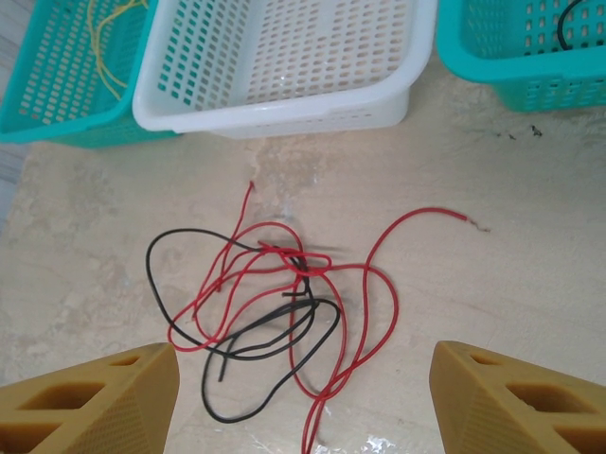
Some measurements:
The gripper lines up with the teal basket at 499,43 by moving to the right.
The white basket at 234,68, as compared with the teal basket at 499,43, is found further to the left in the image.
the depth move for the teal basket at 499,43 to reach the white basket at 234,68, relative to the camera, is farther
